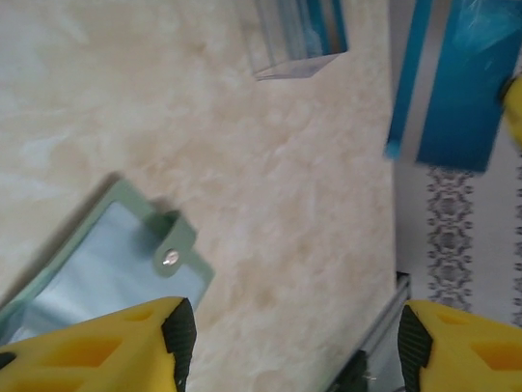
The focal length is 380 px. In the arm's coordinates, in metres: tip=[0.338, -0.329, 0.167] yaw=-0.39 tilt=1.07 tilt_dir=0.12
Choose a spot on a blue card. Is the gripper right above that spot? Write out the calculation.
Blue card: at (458, 78)
Going straight down, the gripper lands at: (18, 247)
Offset right in the picture ≈ 0.119 m
Offset up in the picture ≈ 0.081 m
Picture right, in the arm's axes = (cos(yaw), sin(yaw)) = (cos(-0.39), sin(-0.39)) = (0.925, -0.380)
Picture up, in the arm's axes = (-sin(yaw), cos(yaw)) = (0.380, 0.925)
Move = offset right · picture right + offset up · picture up = 0.119 · (0.925, -0.380) + 0.081 · (0.380, 0.925) = (0.141, 0.030) m
New position = tip + move = (0.338, -0.329) + (0.141, 0.030) = (0.479, -0.299) m
Length of the move = √(0.141² + 0.030²) = 0.144 m
Lined up (within 0.02 m)? 0.144 ≥ 0.02, so no
